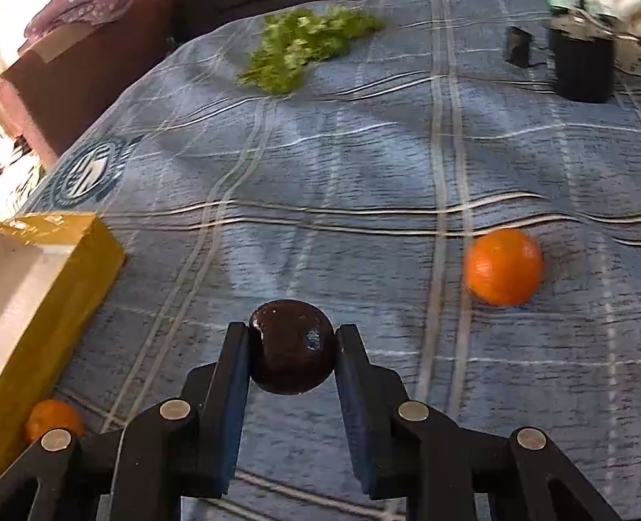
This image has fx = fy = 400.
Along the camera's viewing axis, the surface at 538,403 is 0.132 metres out.
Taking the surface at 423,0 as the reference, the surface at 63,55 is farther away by 0.616 metres.
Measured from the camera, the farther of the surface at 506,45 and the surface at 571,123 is the surface at 506,45.
